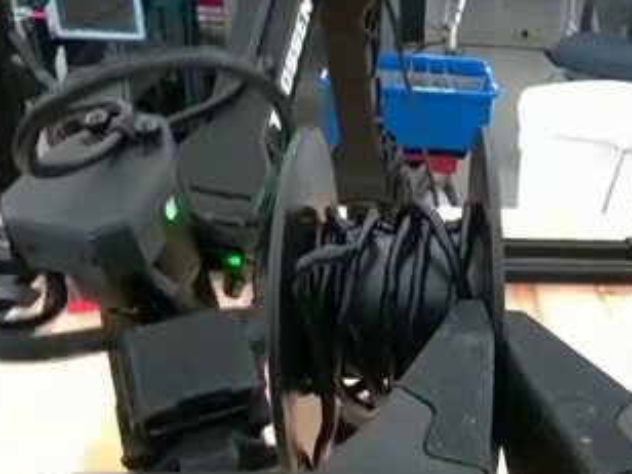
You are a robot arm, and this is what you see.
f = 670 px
### What's the distance from my viewpoint to the surface at [518, 333] (inches)? Answer in a sentence.
The surface at [518, 333] appears at a camera distance of 3.5 in.

### Between the spool at pixel [370, 310] and the surface at [579, 198], what's closest to the camera? Answer in a sentence.
Of the spool at pixel [370, 310] and the surface at [579, 198], the one in front from the camera's view is the spool at pixel [370, 310].

### Range to the surface at [134, 154] (inches)? Tell me briefly.
The depth of the surface at [134, 154] is 11.9 in.

### What's farther from the viewpoint: the surface at [308, 331] or the surface at [173, 302]? Answer in a sentence.
When the surface at [308, 331] and the surface at [173, 302] are compared by camera distance, the farther is the surface at [173, 302].

### Which is further into the scene, the surface at [191, 31] or the surface at [544, 440]? Answer in a sentence.
Of the surface at [191, 31] and the surface at [544, 440], the one farther from the camera is the surface at [191, 31].

### how far apart the spool at pixel [370, 310] and the surface at [579, 198]
(Unit: inches) Answer in a sentence.
Taking depth into account, the spool at pixel [370, 310] and the surface at [579, 198] are 72.0 in apart.

### How far off is the surface at [134, 154] from the surface at [544, 440] (inches)? Answer in a sentence.
The real-world distance between the surface at [544, 440] and the surface at [134, 154] is approximately 10.2 in.

### Compute the norm of the vector from the surface at [173, 302] to the surface at [518, 333]. (Unit: inches) Answer in a sentence.
Measured point to point, the surface at [173, 302] and the surface at [518, 333] are 9.6 in apart.

